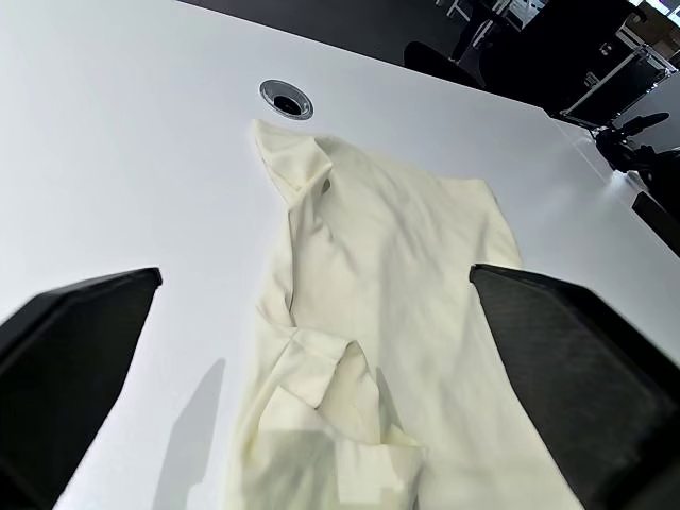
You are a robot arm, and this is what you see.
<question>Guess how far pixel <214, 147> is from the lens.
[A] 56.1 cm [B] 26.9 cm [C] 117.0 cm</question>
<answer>B</answer>
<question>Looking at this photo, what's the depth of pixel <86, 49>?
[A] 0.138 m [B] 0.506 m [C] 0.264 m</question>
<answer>C</answer>
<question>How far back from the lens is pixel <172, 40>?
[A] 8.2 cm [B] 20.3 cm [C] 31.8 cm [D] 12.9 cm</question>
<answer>C</answer>
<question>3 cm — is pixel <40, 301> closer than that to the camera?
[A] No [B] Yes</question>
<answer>A</answer>
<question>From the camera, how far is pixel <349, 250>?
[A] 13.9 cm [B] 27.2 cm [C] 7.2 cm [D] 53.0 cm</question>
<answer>B</answer>
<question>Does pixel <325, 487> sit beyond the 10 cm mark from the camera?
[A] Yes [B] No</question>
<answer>A</answer>
